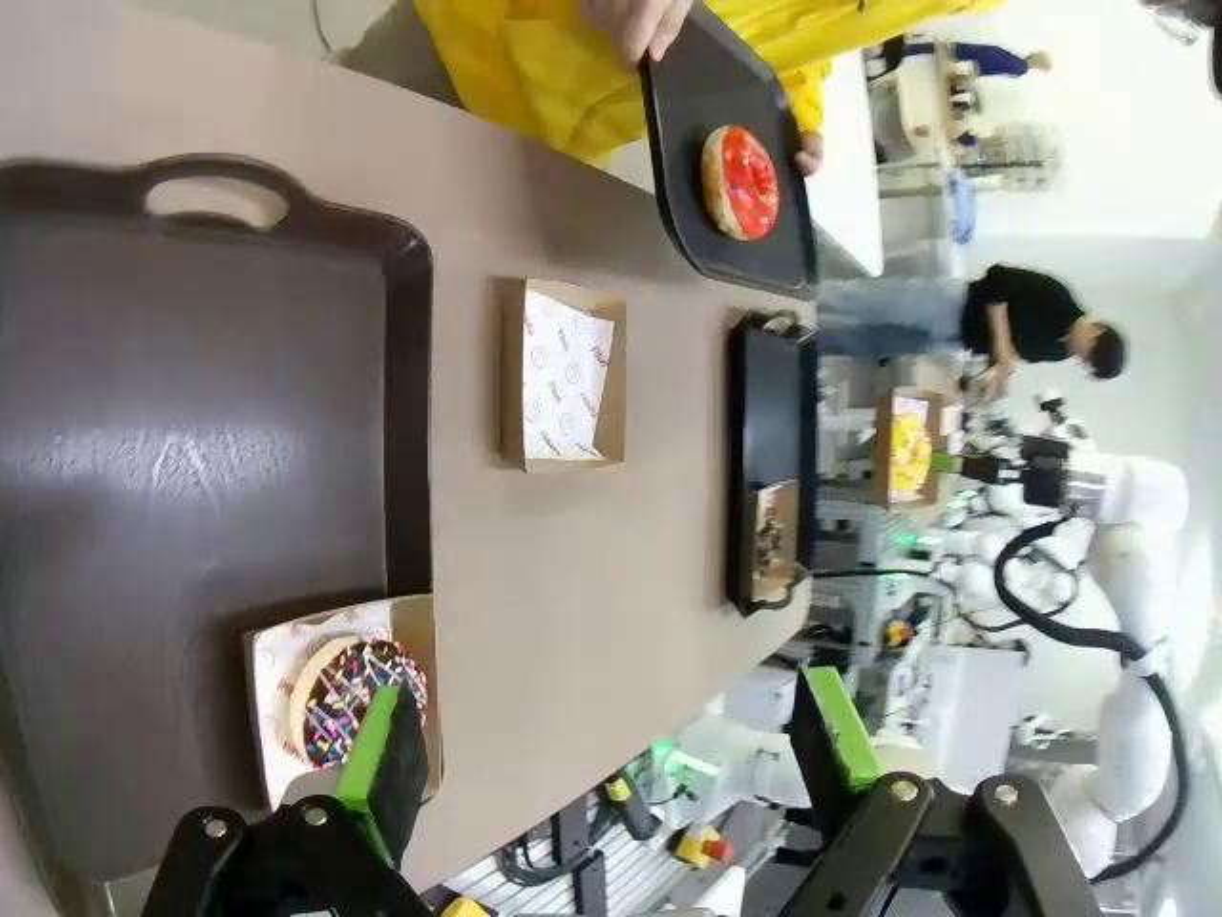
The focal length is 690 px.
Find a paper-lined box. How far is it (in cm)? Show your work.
Position in the image: (566, 333)
Endpoints: (561, 471), (565, 286)
Apparent size = sqrt((565 - 561)^2 + (471 - 286)^2) = 185 px
Real size ≈ 15.3 cm
Depth = focal length * real size / apparent size = 690 * 15.3 / 185 = 57.1 cm
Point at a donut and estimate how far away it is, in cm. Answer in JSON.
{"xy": [736, 167], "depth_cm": 50.2}
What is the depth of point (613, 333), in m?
0.602
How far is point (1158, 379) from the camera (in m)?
3.597
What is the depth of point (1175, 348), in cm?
347.5
